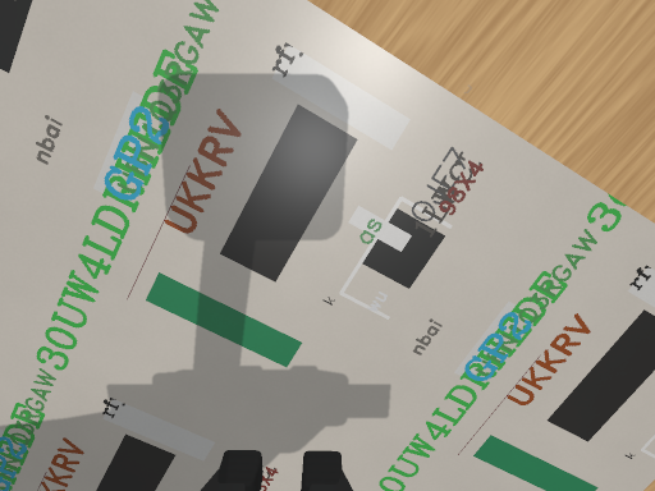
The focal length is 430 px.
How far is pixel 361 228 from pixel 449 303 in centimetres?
3.9

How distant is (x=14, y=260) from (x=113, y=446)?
0.243 feet

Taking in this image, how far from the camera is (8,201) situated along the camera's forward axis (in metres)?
0.12

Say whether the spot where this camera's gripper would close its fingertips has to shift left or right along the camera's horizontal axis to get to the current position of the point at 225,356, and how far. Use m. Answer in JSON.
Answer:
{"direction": "left", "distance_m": 0.024}

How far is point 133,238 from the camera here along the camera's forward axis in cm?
12.9

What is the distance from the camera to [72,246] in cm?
12.9

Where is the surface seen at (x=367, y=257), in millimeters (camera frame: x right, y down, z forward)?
(12, 4, 132)

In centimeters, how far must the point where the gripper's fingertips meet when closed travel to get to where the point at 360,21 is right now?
11.2

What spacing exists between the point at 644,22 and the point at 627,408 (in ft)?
0.41

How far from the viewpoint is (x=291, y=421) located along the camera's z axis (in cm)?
15.0

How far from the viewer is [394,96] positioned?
11.7 centimetres

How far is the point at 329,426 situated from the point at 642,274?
115mm

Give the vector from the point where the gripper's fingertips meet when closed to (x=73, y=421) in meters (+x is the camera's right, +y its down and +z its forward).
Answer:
(-0.079, 0.010, 0.050)

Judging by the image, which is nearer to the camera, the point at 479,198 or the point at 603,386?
the point at 479,198

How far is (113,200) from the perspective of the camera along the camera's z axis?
125 mm

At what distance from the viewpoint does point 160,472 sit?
0.16 metres

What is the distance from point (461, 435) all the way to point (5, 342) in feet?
0.52

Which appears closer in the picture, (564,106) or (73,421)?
(564,106)

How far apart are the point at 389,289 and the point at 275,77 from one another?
71 mm

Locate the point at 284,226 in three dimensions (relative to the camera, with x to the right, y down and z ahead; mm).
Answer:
(-13, -6, 128)

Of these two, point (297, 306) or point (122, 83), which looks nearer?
point (122, 83)

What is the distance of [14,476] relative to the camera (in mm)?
156

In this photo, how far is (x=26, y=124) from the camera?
0.12 meters

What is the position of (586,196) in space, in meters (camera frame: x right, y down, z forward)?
(0.077, -0.015, 0.127)
